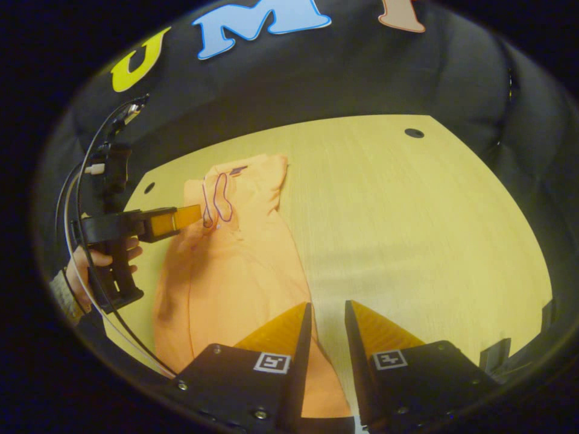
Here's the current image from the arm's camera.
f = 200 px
Prompt: The spot at pixel [287, 270] further away than the spot at pixel [430, 150]?
Response: no

Prompt: The spot at pixel [389, 226] further away than the spot at pixel [401, 110]?
Response: no

Prompt: The spot at pixel [474, 135] further away than the spot at pixel [321, 337]?
Response: yes

Prompt: So how far away from us is the spot at pixel [278, 323] in this picture?
Response: ~109 mm

